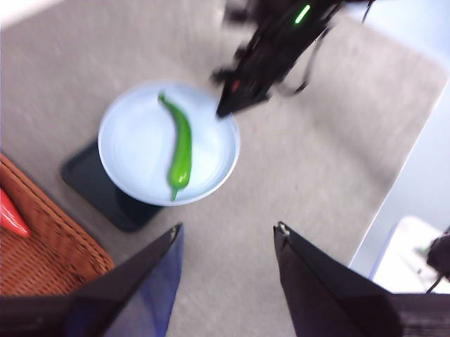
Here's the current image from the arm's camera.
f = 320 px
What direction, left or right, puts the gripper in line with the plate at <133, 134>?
left
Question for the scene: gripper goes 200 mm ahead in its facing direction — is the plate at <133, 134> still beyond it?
yep
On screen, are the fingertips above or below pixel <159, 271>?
above
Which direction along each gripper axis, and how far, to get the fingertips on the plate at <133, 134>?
150 mm to the left; 51 mm down; 366 mm forward
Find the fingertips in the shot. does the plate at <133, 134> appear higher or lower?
higher
